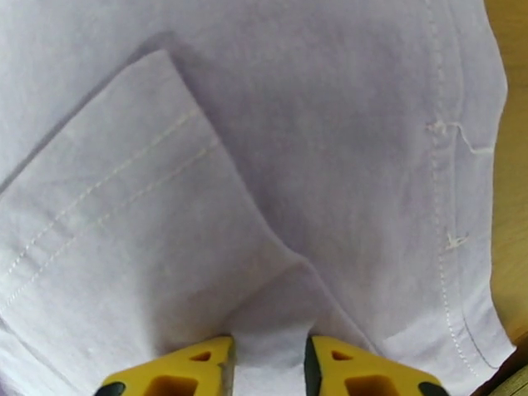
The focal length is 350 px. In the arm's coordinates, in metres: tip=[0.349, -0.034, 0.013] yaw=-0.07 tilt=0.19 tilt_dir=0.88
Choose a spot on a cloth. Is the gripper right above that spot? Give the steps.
Cloth: at (230, 98)
Going straight down, the gripper lands at: (285, 339)
Gap right in the image ~ -0.011 m
Gap up in the image ~ 0.066 m
Image right, in the arm's axes = (cos(yaw), sin(yaw)) = (cos(-0.07), sin(-0.07)) = (0.998, -0.070)
Image up, in the arm's axes = (-sin(yaw), cos(yaw)) = (0.070, 0.998)
Move = gap right * image right + gap up * image up = -0.011 * (0.998, -0.070) + 0.066 * (0.070, 0.998) = (-0.006, 0.067) m
New position = tip + move = (0.349, -0.034) + (-0.006, 0.067) = (0.343, 0.033) m
Length of the move = sqrt((-0.006)**2 + 0.067**2) = 0.067 m
Lined up (within 0.02 m)? 0.067 >= 0.02, so no
